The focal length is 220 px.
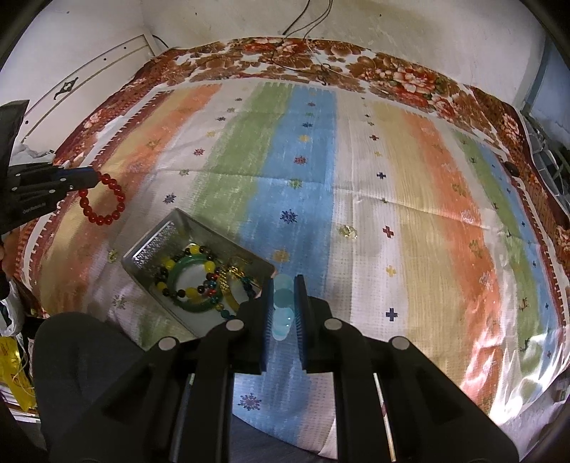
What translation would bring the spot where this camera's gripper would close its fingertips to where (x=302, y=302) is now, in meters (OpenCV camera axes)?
(0.007, -0.004, -0.034)

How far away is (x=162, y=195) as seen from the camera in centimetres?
31.6

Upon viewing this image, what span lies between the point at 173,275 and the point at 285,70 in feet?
2.422

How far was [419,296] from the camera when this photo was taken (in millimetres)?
235

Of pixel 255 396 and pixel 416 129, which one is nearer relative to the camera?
pixel 255 396

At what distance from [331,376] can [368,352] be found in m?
0.164

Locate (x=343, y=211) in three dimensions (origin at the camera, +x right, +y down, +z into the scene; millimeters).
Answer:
(83, -27, 304)

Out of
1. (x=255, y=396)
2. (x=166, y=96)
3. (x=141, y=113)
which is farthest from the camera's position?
(x=166, y=96)

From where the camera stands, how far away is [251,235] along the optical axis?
11.07 inches

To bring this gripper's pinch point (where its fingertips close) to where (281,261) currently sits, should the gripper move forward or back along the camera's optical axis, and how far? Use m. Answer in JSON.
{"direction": "forward", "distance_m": 0.134}

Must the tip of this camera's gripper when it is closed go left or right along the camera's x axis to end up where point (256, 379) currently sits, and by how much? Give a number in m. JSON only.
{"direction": "left", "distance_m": 0.030}

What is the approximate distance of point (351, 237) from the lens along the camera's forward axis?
28.2 cm

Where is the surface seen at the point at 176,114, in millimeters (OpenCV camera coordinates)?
(-283, -303, 463)

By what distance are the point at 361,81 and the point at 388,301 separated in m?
0.729

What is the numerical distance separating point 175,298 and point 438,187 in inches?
18.35

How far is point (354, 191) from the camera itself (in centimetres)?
32.5

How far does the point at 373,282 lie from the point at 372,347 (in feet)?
0.639

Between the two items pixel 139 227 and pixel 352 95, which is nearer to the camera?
pixel 139 227

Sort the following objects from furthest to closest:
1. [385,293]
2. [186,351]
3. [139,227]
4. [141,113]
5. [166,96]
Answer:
1. [166,96]
2. [141,113]
3. [139,227]
4. [385,293]
5. [186,351]

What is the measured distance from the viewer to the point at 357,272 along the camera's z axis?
0.255 m

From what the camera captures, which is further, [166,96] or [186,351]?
[166,96]

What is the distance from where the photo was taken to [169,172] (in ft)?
1.133

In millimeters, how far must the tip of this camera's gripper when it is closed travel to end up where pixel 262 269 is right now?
77

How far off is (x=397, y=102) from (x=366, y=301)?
62.7 cm

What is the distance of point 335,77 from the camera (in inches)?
23.95

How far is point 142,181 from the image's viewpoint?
0.336 m

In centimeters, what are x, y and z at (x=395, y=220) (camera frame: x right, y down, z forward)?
(16.6, -1.5, 29.8)
